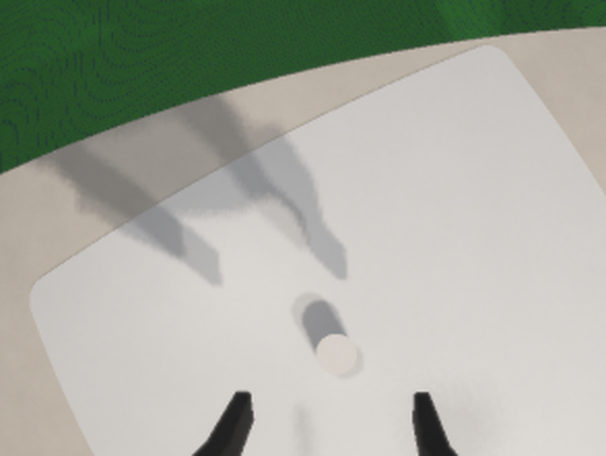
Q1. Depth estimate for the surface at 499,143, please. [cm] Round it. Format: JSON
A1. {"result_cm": 24}

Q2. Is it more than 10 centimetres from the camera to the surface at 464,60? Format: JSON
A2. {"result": true}

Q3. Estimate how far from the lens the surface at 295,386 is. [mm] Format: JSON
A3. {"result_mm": 214}

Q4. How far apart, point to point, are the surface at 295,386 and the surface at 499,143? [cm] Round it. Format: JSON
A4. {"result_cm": 17}

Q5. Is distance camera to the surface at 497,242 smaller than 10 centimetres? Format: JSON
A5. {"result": false}

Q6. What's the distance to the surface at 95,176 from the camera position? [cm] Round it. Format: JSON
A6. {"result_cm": 25}

